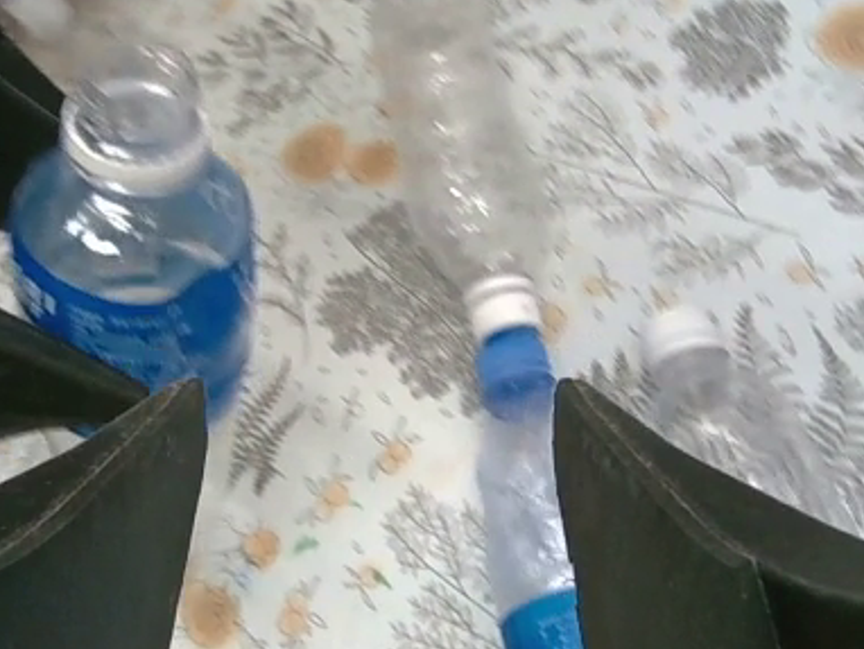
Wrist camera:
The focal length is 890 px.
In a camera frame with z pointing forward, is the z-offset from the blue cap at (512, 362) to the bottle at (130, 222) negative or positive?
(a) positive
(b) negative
(b) negative
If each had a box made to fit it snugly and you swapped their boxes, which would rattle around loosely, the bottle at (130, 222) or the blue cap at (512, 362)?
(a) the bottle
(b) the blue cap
(b) the blue cap
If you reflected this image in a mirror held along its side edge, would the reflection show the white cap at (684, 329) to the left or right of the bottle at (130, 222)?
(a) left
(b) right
(a) left
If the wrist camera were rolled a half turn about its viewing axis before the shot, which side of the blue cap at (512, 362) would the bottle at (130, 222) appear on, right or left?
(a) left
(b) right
(b) right
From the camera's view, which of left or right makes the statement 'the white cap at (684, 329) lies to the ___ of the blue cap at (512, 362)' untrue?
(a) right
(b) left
(b) left
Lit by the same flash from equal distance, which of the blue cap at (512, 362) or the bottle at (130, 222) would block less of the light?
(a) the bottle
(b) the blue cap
(b) the blue cap
